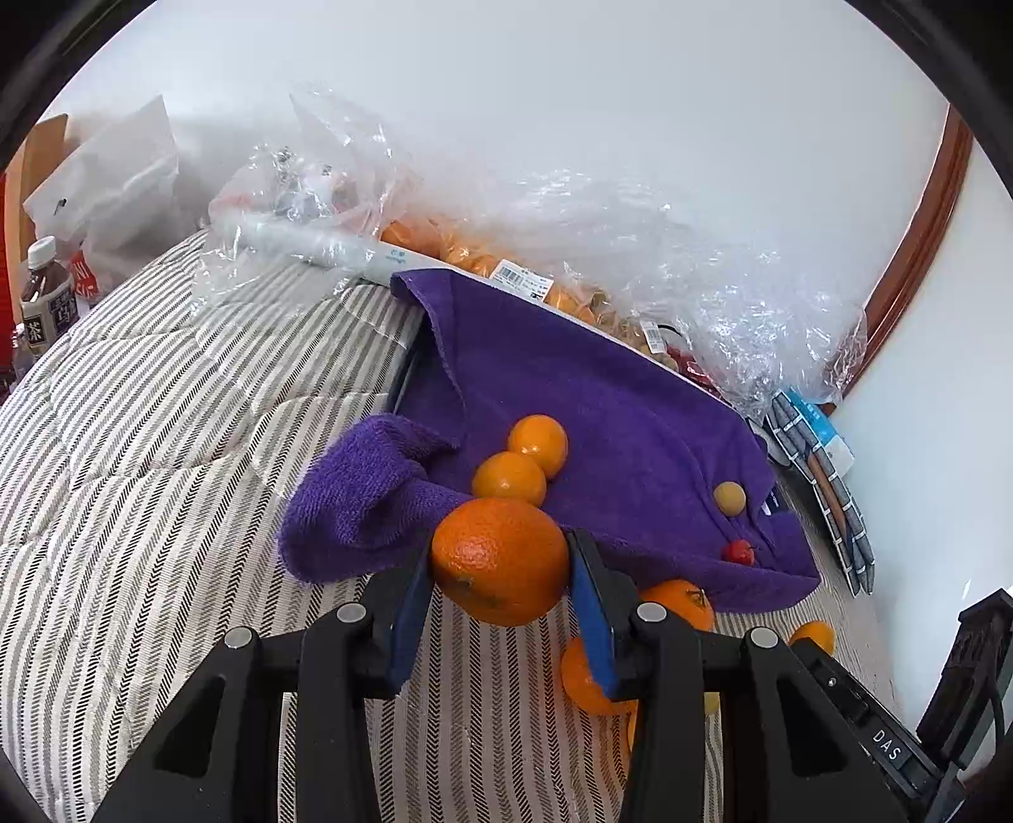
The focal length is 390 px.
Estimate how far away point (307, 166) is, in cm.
21.6
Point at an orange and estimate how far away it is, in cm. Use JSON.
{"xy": [501, 561], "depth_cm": 9.7}
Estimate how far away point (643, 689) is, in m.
0.059
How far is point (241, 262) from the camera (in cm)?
17.8
